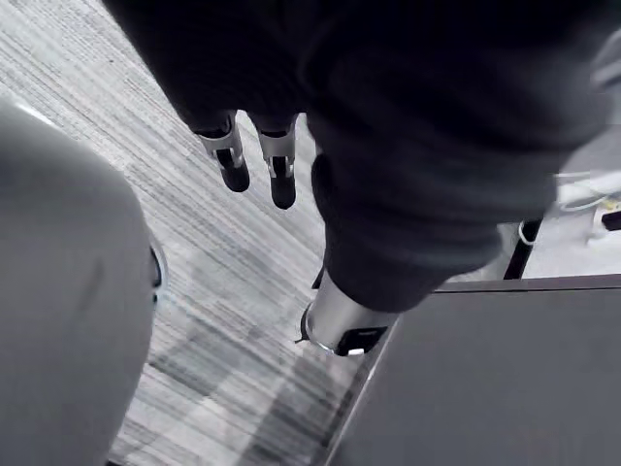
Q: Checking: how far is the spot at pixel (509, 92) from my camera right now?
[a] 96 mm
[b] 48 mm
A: b
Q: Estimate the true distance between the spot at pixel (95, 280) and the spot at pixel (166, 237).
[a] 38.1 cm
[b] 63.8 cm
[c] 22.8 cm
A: a
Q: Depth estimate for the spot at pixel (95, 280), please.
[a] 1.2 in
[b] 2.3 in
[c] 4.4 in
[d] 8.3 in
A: d
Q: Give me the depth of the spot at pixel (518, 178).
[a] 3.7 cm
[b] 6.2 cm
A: b
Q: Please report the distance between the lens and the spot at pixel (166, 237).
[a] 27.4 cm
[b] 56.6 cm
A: b
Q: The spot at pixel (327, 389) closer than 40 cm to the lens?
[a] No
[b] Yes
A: a
